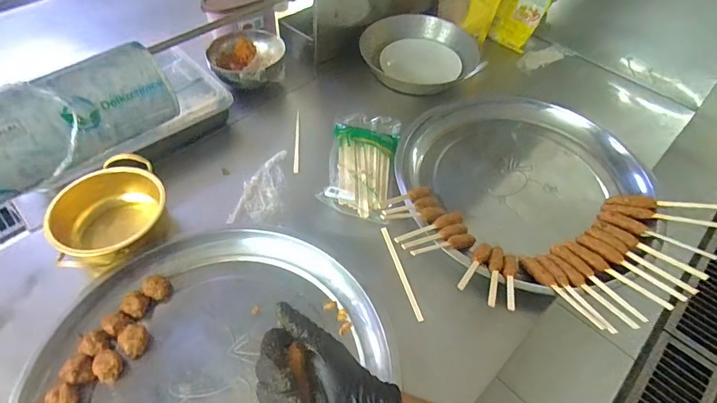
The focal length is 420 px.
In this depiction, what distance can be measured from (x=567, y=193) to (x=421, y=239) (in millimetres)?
333

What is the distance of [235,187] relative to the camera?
79.7 centimetres

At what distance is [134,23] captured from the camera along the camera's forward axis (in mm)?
1242

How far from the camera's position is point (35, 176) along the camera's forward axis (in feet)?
1.26

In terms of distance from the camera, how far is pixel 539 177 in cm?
83.2

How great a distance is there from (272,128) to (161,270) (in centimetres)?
37.5

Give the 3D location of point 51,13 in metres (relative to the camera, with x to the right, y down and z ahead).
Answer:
(-0.806, -0.493, 1.100)

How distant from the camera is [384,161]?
84.8 centimetres

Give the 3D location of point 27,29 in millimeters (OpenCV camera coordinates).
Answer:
(-855, -443, 1082)

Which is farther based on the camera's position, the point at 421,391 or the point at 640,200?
the point at 640,200

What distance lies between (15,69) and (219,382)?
104.8cm

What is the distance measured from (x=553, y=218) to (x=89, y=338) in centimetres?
80.8

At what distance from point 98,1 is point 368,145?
910 millimetres

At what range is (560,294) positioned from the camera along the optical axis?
0.64 m

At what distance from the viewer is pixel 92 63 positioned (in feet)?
1.34

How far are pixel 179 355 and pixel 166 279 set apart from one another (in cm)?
12.4

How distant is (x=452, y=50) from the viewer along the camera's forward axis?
1.05 meters

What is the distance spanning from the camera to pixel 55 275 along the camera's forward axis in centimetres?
69.9

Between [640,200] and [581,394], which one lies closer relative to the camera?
[640,200]

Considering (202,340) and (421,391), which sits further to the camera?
(202,340)

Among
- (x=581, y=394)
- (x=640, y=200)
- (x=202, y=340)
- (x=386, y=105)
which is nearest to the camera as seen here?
(x=202, y=340)

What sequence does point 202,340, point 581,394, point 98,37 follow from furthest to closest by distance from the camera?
point 581,394 > point 98,37 > point 202,340

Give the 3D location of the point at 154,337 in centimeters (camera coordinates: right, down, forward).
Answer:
(-30.1, 20.2, 61.9)
